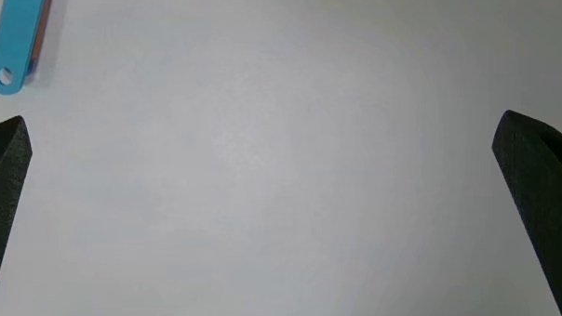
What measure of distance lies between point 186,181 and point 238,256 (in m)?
0.050

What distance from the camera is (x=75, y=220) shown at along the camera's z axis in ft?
1.093

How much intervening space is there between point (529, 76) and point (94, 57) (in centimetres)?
21.3

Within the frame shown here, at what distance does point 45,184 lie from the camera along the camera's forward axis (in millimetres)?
330

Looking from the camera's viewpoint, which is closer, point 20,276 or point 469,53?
point 469,53

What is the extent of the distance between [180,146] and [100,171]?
4.8 centimetres

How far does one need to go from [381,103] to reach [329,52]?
36 millimetres

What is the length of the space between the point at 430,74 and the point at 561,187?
7.66 inches

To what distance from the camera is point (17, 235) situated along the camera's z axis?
0.338 meters

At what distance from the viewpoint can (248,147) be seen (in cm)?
31.4

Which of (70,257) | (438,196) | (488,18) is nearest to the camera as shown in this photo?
(488,18)

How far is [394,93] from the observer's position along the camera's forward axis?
0.988ft

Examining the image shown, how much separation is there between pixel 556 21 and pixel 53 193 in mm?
268

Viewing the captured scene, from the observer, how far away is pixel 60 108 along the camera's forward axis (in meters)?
0.318

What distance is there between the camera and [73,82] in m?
0.314

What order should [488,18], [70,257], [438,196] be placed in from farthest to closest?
[70,257] → [438,196] → [488,18]

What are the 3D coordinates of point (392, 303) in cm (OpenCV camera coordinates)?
(5.7, 7.7, 32.7)

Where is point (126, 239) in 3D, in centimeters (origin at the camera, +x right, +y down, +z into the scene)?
(-8.7, 4.6, 33.3)

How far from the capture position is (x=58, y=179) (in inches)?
12.92

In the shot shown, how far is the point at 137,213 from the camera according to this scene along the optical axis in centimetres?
32.8

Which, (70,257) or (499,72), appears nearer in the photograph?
(499,72)

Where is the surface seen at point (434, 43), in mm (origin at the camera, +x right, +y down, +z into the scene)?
(71, -54, 294)
